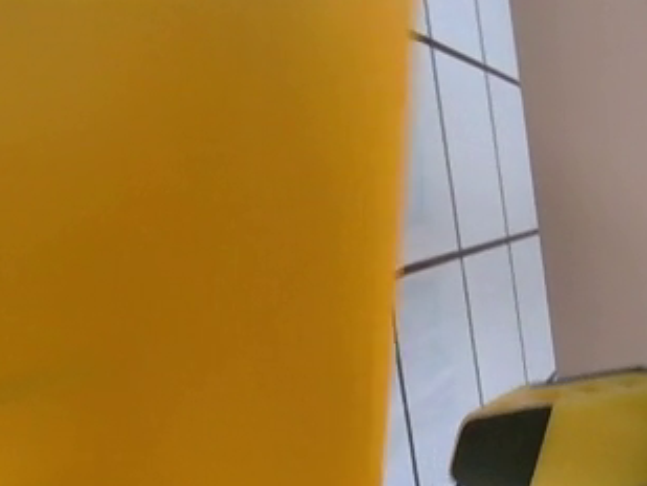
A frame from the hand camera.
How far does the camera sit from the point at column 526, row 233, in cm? About 54.3cm
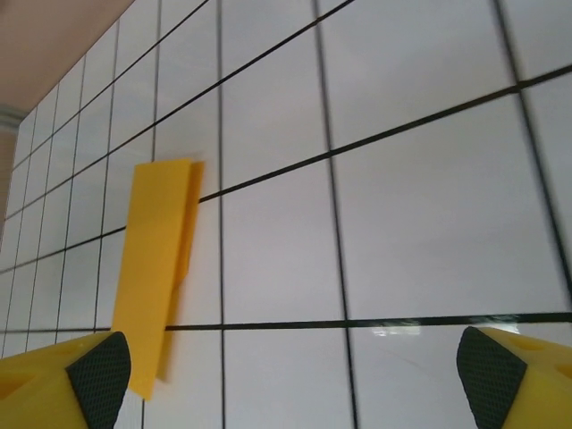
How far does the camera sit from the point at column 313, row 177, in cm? About 22.2cm
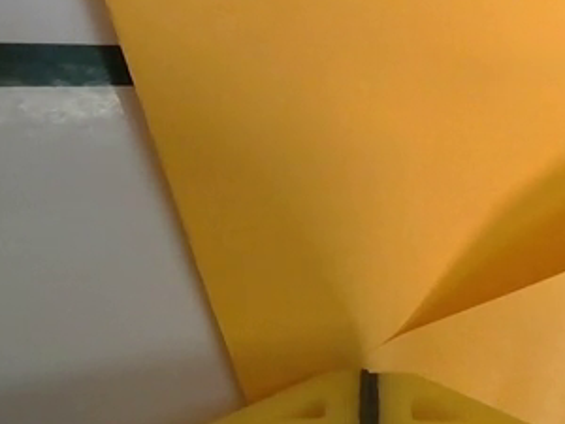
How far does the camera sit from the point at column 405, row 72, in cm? About 9.2cm
